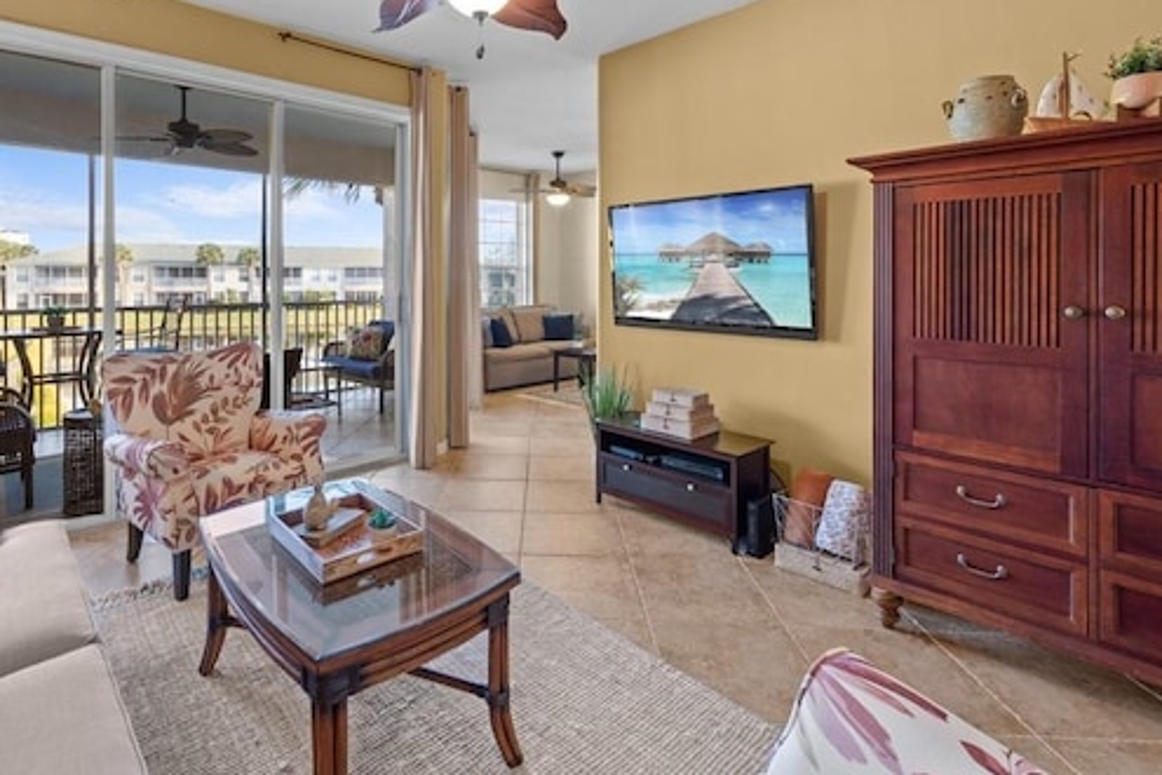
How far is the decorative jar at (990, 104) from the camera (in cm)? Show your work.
Edges: (942, 108), (1028, 108)
Physical span ≈ 28.7 cm
Span in the image = 1028 - 942 = 86 px
Focal length ≈ 610 px
Distance = focal length · physical span / span in the image = 610 · 28.7 / 86 = 203.6 cm
